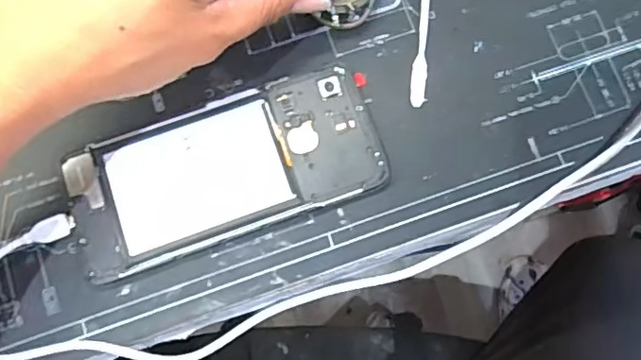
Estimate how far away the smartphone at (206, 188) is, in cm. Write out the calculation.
Edges: (76, 223), (371, 118)
Real span parallel to the image plane ~ 16.3 cm
Span in pixels = sqrt((371 - 76)**2 + (223 - 118)**2) = 313 px
Focal length ~ 570 px
Distance from the camera = focal length * real span / span in pixels = 570 * 16.3 / 313 = 29.7 cm
